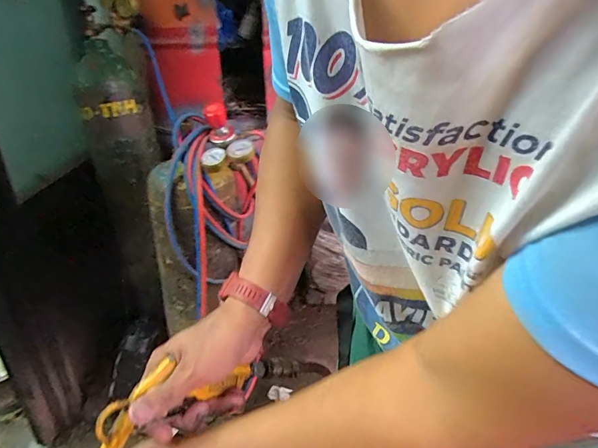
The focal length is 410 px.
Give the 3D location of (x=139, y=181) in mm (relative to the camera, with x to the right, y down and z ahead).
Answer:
(-551, -148, 1364)

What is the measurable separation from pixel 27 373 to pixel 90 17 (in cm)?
112.8

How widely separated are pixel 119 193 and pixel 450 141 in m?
1.326

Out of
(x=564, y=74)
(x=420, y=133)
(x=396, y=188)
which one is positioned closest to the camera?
(x=564, y=74)

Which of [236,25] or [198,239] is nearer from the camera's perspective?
[198,239]

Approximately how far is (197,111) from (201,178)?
0.219 metres

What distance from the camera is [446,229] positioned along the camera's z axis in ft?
0.854

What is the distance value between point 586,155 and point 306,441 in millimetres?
248

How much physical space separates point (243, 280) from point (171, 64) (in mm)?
981

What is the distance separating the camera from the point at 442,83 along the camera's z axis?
0.643 ft

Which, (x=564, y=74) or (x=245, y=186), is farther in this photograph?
(x=245, y=186)

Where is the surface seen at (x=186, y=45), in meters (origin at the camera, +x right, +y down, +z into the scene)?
(-0.342, -0.543, 1.210)

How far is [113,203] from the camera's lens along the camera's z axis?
1.342m

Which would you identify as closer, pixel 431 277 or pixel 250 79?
pixel 431 277

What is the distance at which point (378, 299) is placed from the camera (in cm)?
35.8

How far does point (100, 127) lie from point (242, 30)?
0.570 m

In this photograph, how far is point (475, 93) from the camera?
198 mm

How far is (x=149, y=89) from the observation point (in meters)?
1.354

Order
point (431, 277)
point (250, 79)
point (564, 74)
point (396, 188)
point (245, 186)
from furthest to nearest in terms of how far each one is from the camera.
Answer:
point (250, 79), point (245, 186), point (431, 277), point (396, 188), point (564, 74)

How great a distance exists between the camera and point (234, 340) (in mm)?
382

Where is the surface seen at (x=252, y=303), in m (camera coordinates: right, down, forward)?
(-0.046, 0.078, 0.397)

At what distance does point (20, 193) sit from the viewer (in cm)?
115.8

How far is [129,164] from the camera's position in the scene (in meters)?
1.318
